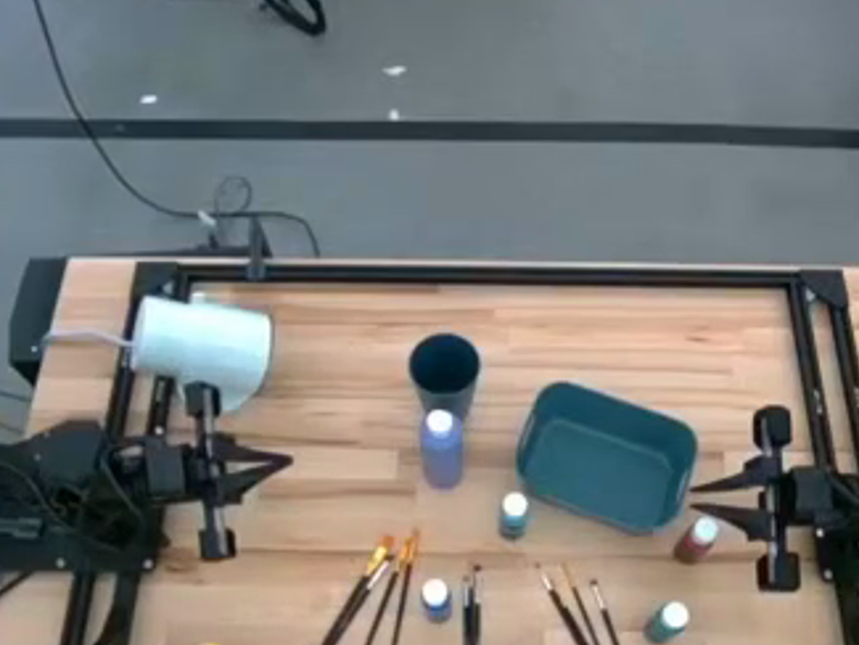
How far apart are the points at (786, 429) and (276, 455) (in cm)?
51.8
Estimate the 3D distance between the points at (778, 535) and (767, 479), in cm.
5.7
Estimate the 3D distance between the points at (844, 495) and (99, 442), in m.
0.723
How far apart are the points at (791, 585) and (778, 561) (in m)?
0.025
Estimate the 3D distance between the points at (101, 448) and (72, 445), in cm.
2.5
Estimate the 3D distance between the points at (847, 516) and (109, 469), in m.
0.724
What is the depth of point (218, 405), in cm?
89.3
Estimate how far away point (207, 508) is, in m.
0.852
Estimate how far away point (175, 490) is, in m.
0.783
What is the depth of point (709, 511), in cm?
85.8
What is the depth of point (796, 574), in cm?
82.5
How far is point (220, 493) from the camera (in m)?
0.829
